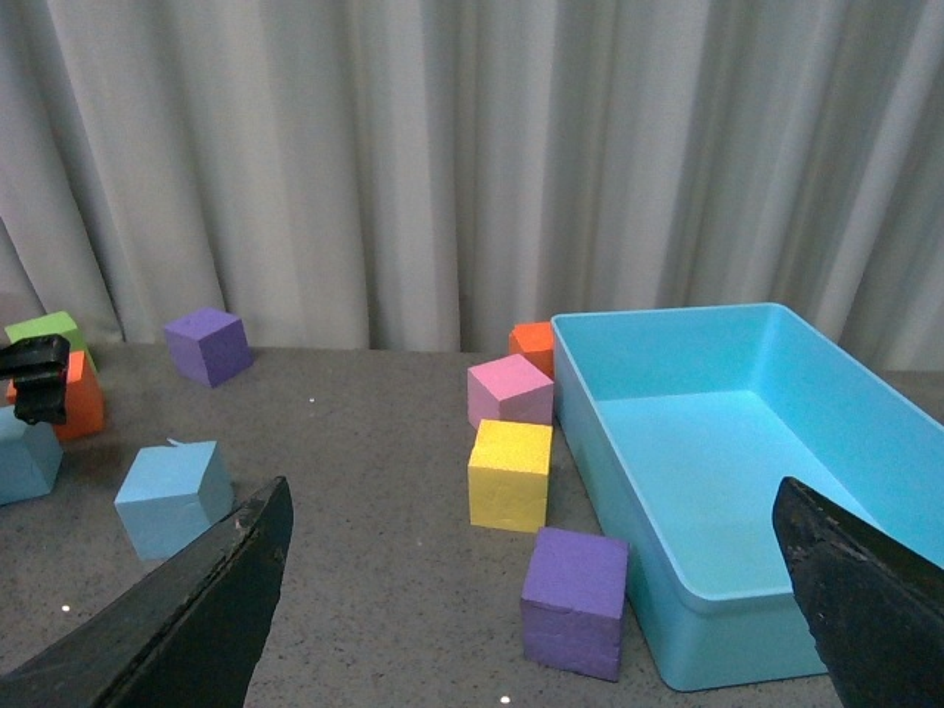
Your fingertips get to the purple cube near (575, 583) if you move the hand 5.1 cm right, 21.2 cm down and 15.4 cm forward.
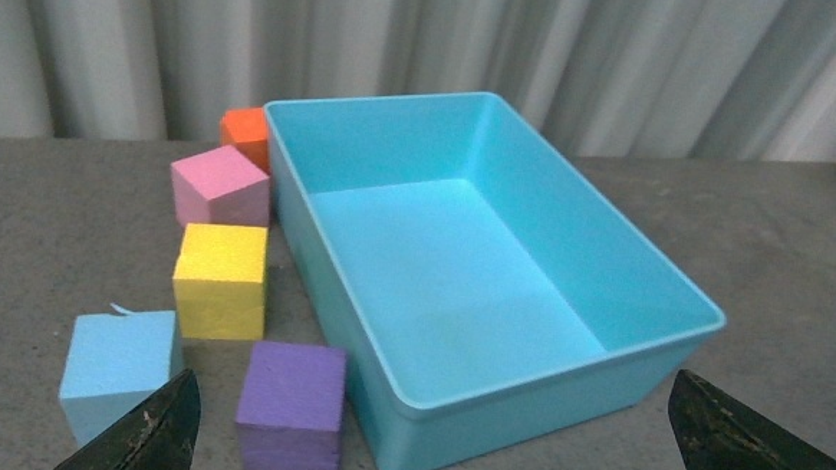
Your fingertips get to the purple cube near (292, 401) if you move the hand 5.5 cm left, 15.6 cm down and 15.6 cm forward.
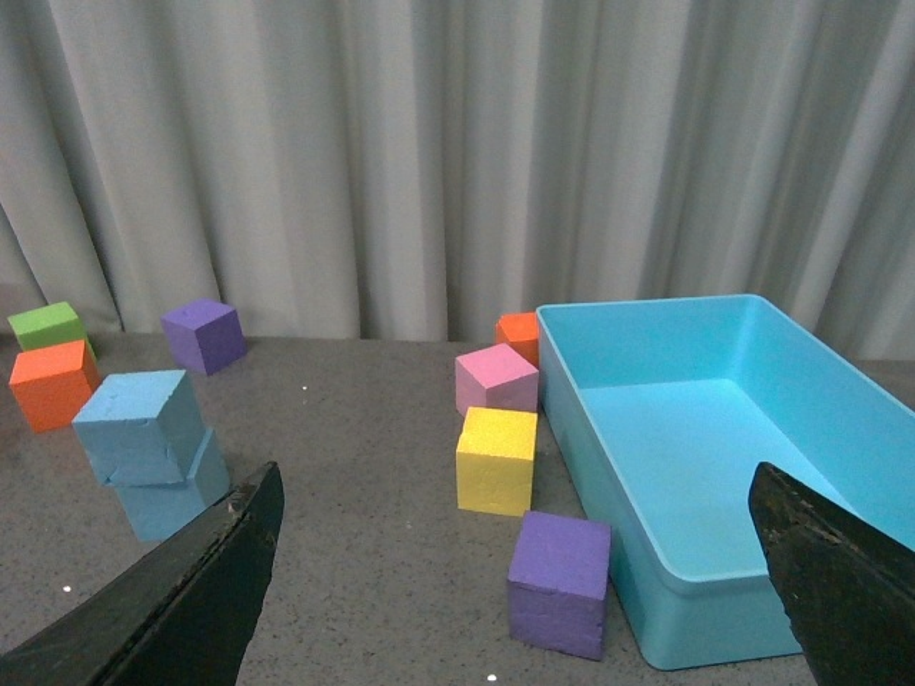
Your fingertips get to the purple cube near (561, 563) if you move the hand 5.3 cm right, 21.2 cm down and 15.5 cm forward.
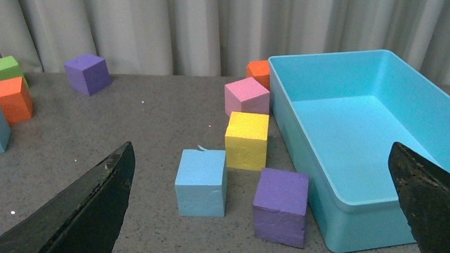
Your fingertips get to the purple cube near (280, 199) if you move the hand 4.7 cm right, 21.3 cm down and 15.3 cm forward.
